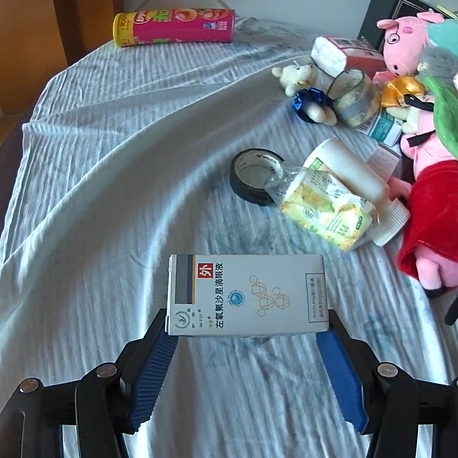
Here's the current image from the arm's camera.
[request] If a pointer landed on the black tape roll when it was meant for the yellow packet at column 327, row 212, which direction would correct it, left or right?
[reply] Right
[request] After spinning the image a full circle, would the yellow packet at column 327, row 212 lie right or left of centre?
[reply] Right
[request] If you stood behind the lens, would the black tape roll be on your right compared to the white bottle at column 355, row 184?
[reply] No
[request] To centre the white bottle at column 355, row 184 by trimming the frame, which side should I trim, left or right?
[reply] Left
